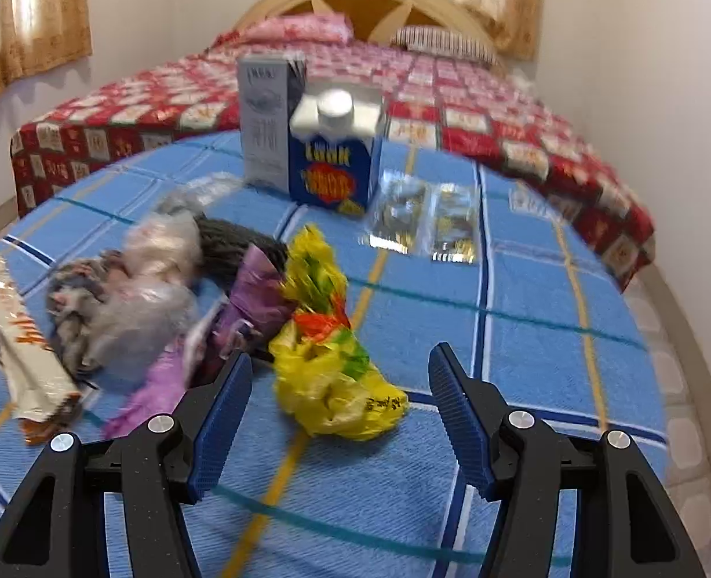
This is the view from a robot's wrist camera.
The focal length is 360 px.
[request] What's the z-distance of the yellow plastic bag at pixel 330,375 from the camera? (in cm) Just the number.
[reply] 14.1
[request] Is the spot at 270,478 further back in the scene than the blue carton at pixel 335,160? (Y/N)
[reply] N.
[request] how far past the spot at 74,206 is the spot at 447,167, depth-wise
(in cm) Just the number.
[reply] 11.1
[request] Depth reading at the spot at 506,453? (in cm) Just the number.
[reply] 6.9
